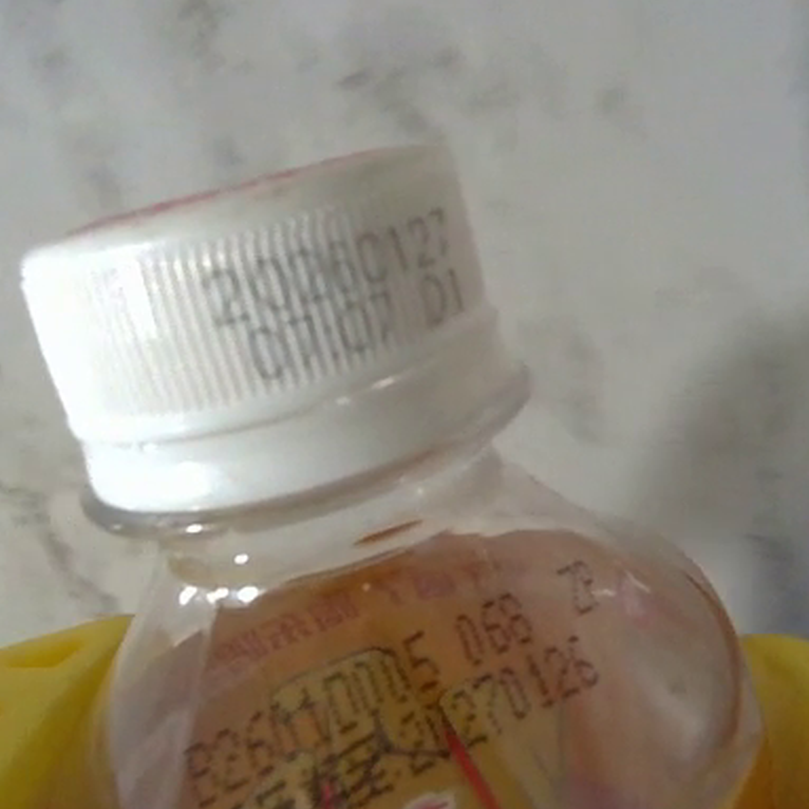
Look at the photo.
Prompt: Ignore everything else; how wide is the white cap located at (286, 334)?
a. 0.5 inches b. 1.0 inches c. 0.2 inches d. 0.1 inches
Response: b

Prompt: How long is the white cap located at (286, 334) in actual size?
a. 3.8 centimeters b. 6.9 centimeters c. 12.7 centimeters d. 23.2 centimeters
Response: a

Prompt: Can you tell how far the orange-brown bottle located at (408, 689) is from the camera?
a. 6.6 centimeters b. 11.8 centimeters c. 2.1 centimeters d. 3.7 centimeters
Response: a

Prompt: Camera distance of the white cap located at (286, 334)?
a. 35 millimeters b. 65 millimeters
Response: b

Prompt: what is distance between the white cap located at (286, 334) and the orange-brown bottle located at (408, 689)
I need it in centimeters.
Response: 3.0 centimeters

